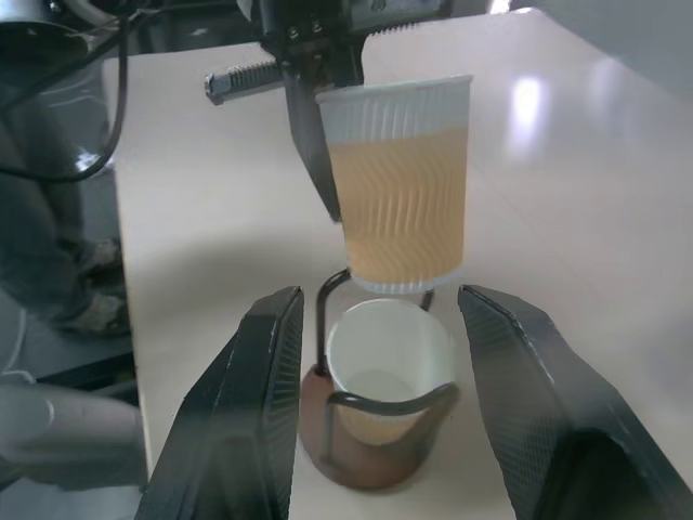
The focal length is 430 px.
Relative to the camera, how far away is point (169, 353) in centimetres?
34.4

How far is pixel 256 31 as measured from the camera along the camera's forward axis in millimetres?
181

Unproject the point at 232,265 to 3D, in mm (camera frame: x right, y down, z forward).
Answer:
(-102, 5, 399)

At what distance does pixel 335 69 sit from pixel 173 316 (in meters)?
0.264

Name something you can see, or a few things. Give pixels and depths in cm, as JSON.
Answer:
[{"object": "held cup", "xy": [400, 185], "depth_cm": 18.0}, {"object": "holder", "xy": [358, 462], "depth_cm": 28.9}]

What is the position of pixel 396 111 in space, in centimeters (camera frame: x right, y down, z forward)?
(2.2, -5.8, 16.5)

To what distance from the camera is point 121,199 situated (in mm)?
452

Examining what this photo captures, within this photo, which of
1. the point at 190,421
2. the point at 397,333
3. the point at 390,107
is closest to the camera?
the point at 190,421

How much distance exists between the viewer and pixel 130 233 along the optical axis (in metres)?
0.423

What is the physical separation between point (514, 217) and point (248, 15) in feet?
1.155

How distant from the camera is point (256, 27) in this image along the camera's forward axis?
180 millimetres

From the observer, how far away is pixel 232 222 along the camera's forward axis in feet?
1.422

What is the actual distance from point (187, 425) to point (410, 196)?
141mm

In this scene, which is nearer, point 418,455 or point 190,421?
point 190,421

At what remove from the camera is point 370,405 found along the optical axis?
0.215 m

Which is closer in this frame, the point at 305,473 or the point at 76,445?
the point at 305,473

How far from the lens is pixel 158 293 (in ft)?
1.245

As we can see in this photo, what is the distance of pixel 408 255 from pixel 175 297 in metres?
0.257
